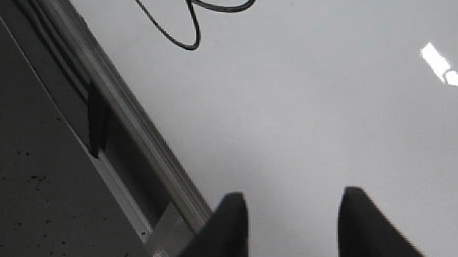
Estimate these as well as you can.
Input: How much does the wrist need to advance for the fingertips to be even with the grey edge rail at (125, 114) (mm)? Reply in plain English.
Output: Counting only the direction the gripper points, the grey edge rail at (125, 114) is ahead of the jaw tips by 228mm.
Input: The grey edge rail at (125, 114) is on the left or the right of the end effector? Reply in plain English.
Output: To bring the tool in line with the grey edge rail at (125, 114), nudge it left.
